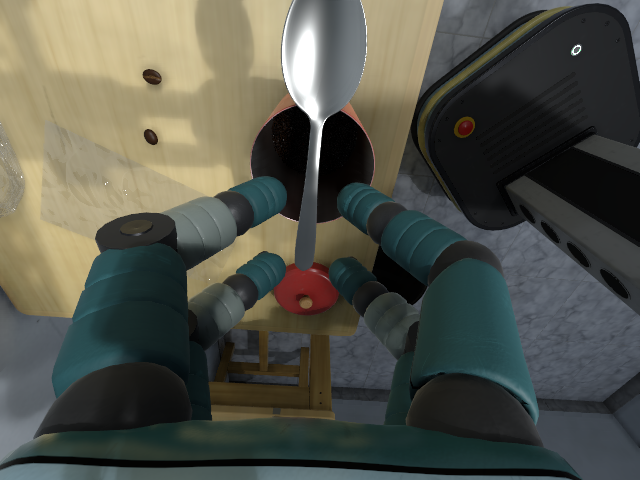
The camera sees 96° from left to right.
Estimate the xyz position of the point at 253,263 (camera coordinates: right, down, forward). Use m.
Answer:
(-0.029, 0.010, 0.126)

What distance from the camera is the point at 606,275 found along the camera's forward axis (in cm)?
50.9

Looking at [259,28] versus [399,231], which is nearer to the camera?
[399,231]

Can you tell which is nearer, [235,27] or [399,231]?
[399,231]

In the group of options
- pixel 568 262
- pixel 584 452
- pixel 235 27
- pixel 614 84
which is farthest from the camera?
pixel 584 452

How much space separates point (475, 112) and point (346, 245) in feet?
1.851

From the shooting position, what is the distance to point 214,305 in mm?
103

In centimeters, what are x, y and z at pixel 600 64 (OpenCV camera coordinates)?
(59.4, -37.2, 61.3)

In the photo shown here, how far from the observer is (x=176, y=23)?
0.687 feet

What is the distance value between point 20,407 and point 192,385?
526 millimetres

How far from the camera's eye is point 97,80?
9.03 inches

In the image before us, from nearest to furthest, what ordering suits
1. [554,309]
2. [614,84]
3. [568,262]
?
[614,84]
[568,262]
[554,309]

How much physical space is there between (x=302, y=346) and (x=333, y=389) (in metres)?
0.419

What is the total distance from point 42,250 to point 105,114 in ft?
0.621

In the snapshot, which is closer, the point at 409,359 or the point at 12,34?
the point at 409,359

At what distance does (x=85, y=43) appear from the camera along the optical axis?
0.708ft

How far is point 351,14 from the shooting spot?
0.127 meters

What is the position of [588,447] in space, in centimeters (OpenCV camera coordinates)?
(149.0, 115.1, 160.7)

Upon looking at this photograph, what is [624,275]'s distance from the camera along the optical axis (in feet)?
1.492

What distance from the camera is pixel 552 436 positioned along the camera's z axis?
163.6 cm

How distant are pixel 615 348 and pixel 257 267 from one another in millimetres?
2208

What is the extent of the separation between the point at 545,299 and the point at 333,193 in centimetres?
154.9

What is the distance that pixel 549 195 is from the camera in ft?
2.103
